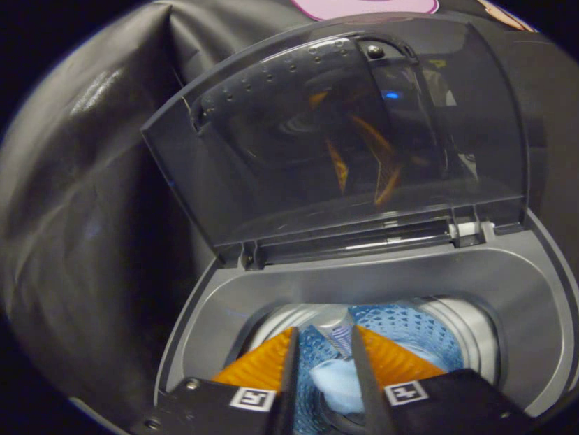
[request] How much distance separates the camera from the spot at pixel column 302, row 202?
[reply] 23.9cm
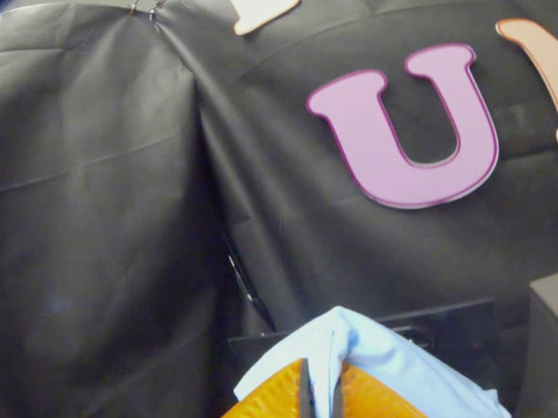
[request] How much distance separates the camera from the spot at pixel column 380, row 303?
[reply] 46.6cm
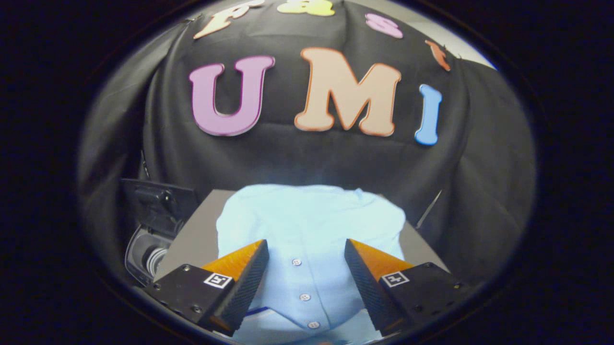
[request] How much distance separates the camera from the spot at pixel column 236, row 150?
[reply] 44.0cm
